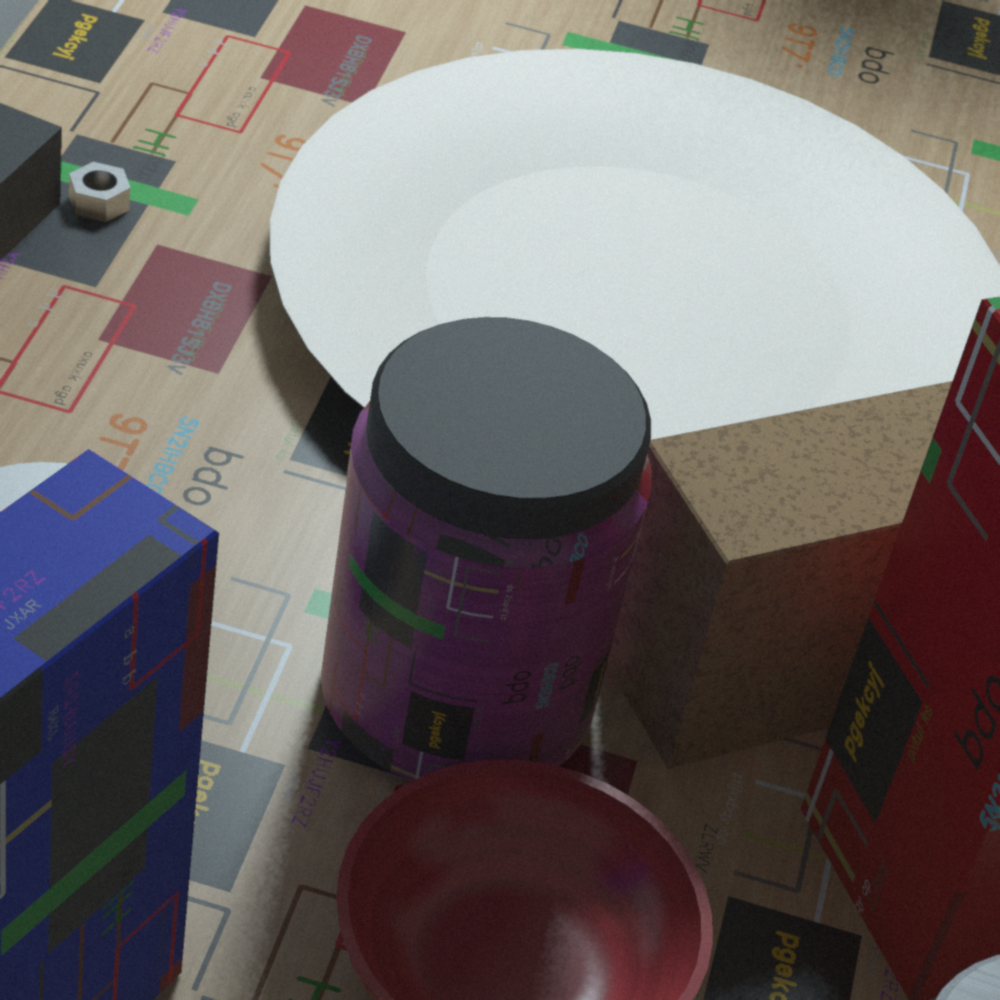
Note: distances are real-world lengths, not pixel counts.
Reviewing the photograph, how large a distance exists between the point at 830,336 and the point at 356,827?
0.284 metres

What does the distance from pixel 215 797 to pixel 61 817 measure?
152 millimetres

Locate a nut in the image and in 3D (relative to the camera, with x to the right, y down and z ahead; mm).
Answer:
(99, 191), at (-141, -108, 857)

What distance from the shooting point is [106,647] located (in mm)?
511

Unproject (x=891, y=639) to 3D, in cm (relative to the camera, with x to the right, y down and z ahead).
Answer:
(10.3, 3.7, 64.4)

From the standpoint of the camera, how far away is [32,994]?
568 mm

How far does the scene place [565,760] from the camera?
70.3cm

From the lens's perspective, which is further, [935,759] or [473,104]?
[473,104]

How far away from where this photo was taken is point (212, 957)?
645 millimetres

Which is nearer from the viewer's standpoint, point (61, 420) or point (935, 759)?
point (935, 759)

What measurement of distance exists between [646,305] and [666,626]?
19.7cm

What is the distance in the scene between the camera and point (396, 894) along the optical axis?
25.87 inches

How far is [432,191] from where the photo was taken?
889 millimetres

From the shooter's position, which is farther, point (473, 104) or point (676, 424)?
point (473, 104)

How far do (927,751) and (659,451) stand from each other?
114mm

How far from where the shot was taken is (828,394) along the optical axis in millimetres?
842

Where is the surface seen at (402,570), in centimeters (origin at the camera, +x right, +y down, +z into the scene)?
(-2.6, 1.9, 64.1)

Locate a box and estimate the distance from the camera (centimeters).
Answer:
(764,569), 66.4 centimeters

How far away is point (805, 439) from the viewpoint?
0.696 m
